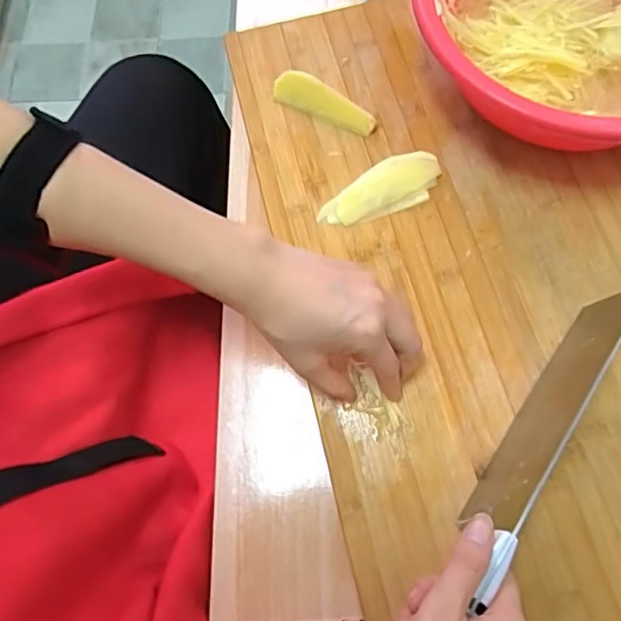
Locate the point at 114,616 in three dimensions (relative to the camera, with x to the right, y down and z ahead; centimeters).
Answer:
(-11.2, 17.5, 35.3)

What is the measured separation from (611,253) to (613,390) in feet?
0.359

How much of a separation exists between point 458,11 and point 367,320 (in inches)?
12.10

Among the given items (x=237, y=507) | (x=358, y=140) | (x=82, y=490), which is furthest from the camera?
(x=358, y=140)

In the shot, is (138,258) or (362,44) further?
(362,44)

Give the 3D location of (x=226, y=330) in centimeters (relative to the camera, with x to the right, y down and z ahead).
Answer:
(-6.3, 1.4, 44.0)

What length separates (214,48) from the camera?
1199 millimetres

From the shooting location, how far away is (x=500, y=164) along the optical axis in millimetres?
451

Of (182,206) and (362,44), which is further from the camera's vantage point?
(362,44)

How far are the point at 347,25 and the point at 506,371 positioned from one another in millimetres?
339

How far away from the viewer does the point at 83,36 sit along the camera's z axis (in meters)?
1.329

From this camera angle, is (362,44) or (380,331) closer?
(380,331)

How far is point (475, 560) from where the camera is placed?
0.949 feet

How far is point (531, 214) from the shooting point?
1.437ft

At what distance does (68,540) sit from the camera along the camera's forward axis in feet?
1.167

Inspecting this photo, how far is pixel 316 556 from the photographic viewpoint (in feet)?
1.342

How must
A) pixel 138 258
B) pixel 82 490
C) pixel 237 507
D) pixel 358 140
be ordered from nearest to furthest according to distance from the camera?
pixel 138 258, pixel 82 490, pixel 237 507, pixel 358 140

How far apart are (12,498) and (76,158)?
199 mm

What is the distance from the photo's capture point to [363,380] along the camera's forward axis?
0.414 m

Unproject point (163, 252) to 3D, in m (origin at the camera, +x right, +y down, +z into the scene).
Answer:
(-0.080, -0.032, 0.317)

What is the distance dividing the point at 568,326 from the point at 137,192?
0.312 m

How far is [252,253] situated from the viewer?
331 millimetres

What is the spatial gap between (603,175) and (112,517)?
44.4 centimetres
